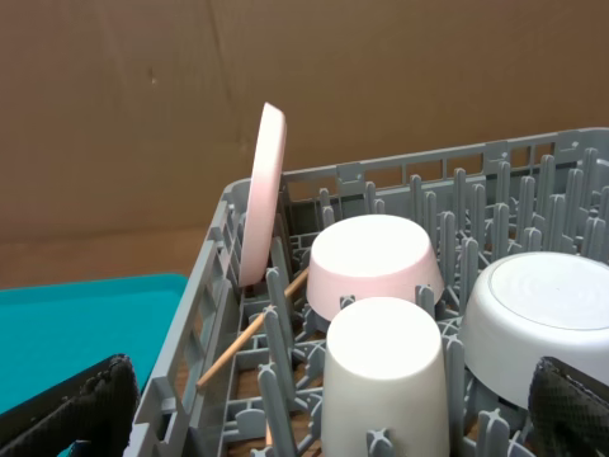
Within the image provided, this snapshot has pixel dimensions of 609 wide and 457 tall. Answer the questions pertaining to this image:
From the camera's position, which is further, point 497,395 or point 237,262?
point 237,262

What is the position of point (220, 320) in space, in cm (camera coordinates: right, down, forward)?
(-6.6, 7.3, 33.4)

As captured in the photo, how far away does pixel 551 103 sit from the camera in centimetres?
54.2

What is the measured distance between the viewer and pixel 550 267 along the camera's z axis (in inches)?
10.24

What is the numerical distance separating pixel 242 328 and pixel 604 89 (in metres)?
0.562

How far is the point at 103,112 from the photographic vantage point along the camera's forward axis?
0.602m

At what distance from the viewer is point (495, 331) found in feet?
0.762

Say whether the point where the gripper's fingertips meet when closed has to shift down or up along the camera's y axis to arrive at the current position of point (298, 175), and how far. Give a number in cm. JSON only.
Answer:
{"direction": "up", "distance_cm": 9.8}

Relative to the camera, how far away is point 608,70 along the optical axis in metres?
0.519

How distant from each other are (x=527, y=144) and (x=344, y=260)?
32.6 centimetres

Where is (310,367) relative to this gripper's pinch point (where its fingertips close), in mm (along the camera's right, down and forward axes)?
(-1, 74, 228)

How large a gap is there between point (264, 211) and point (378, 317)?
15.5cm

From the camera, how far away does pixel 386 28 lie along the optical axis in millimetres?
519

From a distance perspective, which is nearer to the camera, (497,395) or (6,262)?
(497,395)

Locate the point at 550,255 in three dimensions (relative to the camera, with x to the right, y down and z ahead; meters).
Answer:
(0.170, 0.019, 0.272)

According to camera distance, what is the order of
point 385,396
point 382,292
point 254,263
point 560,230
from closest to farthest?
point 385,396 → point 382,292 → point 254,263 → point 560,230

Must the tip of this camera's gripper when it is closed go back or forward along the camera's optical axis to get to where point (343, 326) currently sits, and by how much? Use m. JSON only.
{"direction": "forward", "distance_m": 0.117}

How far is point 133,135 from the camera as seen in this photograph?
613 mm

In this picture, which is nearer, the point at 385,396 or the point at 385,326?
the point at 385,396

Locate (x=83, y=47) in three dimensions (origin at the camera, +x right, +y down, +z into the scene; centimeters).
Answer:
(-29.4, -24.1, 56.4)

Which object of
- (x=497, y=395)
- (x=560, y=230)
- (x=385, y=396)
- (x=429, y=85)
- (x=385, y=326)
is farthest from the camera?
(x=429, y=85)

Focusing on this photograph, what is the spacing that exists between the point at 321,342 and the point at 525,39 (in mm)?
468

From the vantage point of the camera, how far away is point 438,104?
555 millimetres

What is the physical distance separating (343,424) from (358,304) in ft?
0.199

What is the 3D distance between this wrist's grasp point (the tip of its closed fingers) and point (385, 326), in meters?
0.118

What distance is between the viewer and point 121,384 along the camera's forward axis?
92 mm

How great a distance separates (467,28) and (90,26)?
1.603 feet
